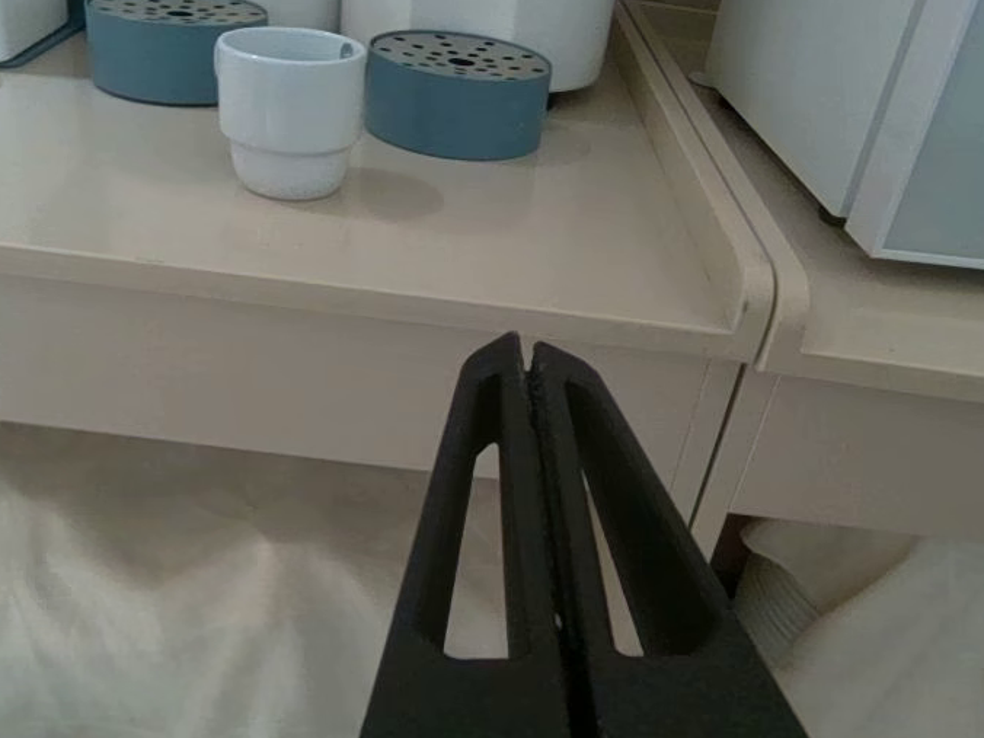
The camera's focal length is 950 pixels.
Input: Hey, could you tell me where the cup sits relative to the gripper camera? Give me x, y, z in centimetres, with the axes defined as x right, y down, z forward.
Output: -7.5, -16.1, 45.7
